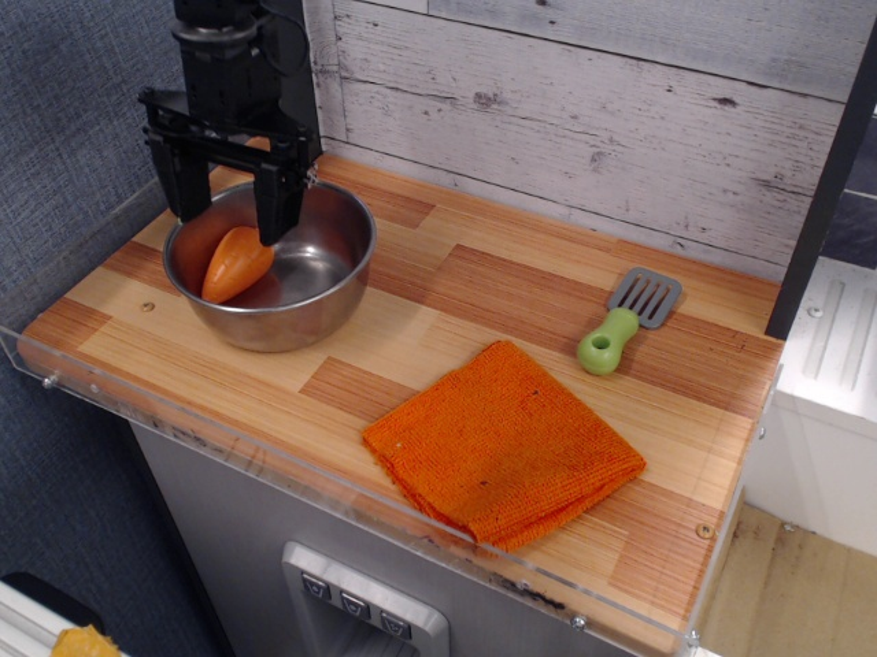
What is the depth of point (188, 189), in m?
0.459
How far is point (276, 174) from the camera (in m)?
0.414
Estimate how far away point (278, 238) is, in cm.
44.4
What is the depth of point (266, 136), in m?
0.410
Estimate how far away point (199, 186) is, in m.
0.468
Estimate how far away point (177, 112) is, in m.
0.423
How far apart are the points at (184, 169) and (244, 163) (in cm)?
4.6
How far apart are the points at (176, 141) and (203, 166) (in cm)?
3.0
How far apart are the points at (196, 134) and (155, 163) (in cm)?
2.7
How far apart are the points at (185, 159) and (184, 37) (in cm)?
8.1
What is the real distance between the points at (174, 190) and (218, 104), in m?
0.065
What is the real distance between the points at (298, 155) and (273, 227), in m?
0.043
